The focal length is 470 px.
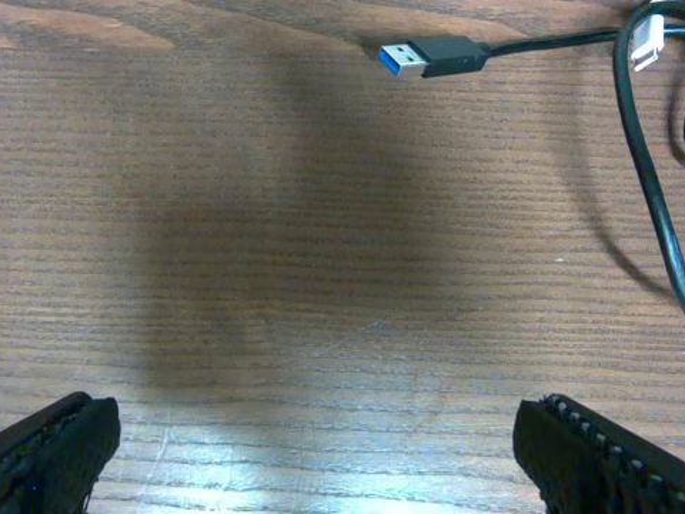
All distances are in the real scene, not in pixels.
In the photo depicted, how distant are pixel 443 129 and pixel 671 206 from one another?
0.095 meters

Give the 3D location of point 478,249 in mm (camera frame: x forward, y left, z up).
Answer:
(177, -51, 3)

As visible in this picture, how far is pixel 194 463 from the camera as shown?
15.8 centimetres

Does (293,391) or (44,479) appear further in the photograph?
(293,391)

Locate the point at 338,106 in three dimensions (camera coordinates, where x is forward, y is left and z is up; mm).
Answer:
(179, 2, 58)

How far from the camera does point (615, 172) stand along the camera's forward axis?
186mm

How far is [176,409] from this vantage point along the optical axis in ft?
0.524

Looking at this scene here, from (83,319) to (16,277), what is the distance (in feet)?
0.094

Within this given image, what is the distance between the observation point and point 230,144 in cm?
17.3

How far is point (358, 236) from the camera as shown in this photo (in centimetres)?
17.3

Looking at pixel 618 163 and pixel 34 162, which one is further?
pixel 618 163

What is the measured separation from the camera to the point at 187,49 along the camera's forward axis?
0.176m

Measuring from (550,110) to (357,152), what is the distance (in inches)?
3.11

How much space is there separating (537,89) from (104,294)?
183 millimetres

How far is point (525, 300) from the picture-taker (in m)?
0.176

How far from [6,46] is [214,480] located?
7.06 inches

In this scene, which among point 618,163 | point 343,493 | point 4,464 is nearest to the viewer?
point 4,464

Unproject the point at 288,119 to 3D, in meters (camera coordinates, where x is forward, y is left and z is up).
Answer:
(0.176, 0.021, 0.052)

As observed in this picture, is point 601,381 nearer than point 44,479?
No

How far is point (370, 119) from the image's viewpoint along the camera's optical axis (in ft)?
0.588

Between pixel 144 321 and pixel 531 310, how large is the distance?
142 mm

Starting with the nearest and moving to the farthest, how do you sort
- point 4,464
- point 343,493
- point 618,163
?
1. point 4,464
2. point 343,493
3. point 618,163

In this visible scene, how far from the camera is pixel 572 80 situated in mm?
189
